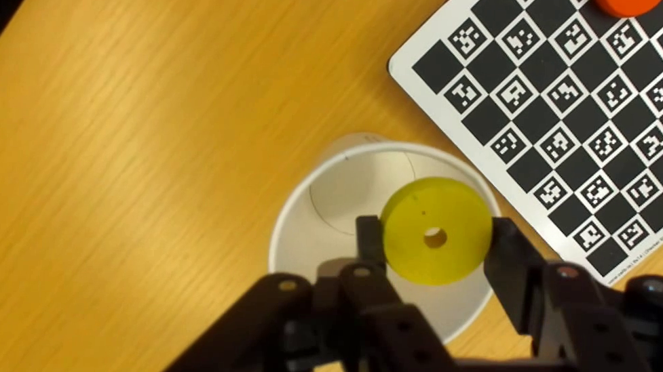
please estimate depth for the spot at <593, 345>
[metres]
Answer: 0.090 metres
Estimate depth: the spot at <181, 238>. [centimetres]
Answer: 29.5 centimetres
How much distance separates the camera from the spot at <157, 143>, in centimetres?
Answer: 28.0 centimetres
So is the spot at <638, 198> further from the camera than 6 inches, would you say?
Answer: yes
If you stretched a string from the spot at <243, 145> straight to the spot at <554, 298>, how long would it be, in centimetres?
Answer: 20.3 centimetres
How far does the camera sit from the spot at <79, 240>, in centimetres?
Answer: 29.4 centimetres
